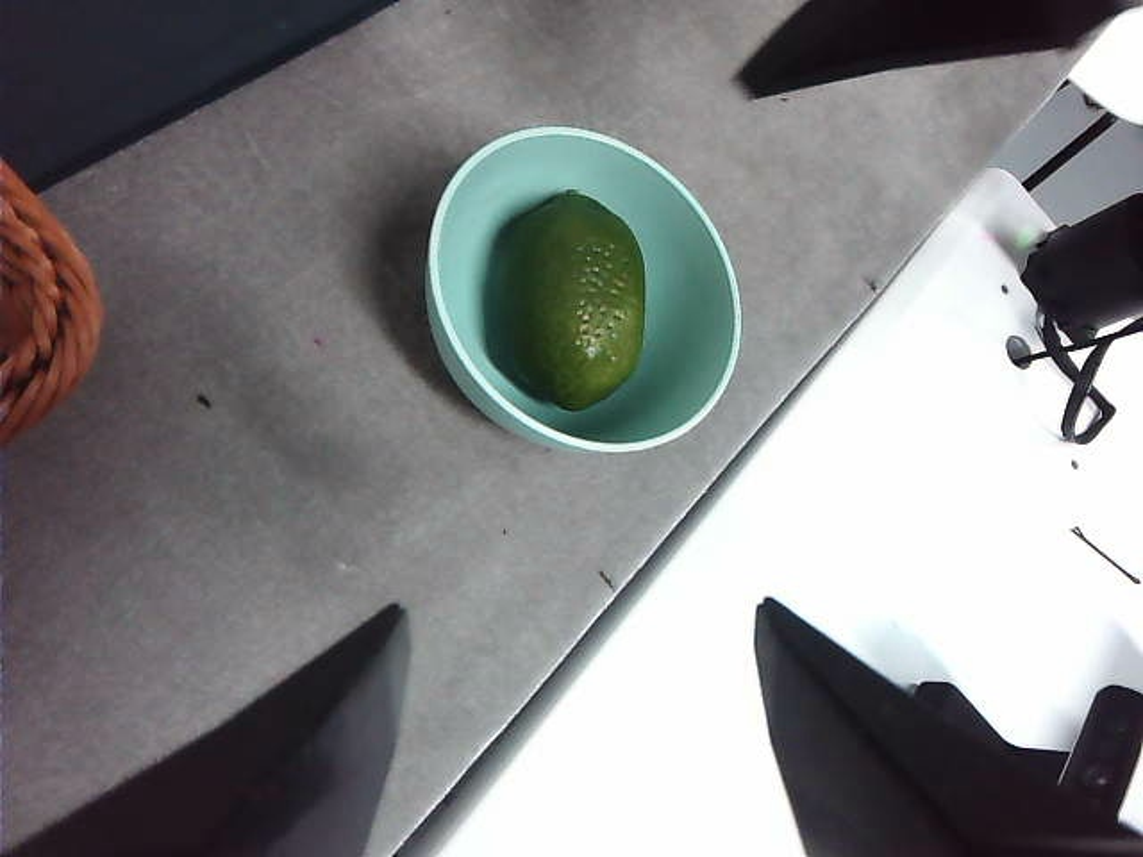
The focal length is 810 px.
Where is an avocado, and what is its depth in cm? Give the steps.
Position in the image: (568, 297)
Endpoints: (575, 193), (575, 409)
Apparent size = 409 - 193 = 216 px
Physical size ~ 8.1 cm
Depth = focal length * physical size / apparent size = 810 * 8.1 / 216 = 30.4 cm
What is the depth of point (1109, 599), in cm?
44.2
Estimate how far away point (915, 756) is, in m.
0.078
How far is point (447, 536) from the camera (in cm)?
29.6
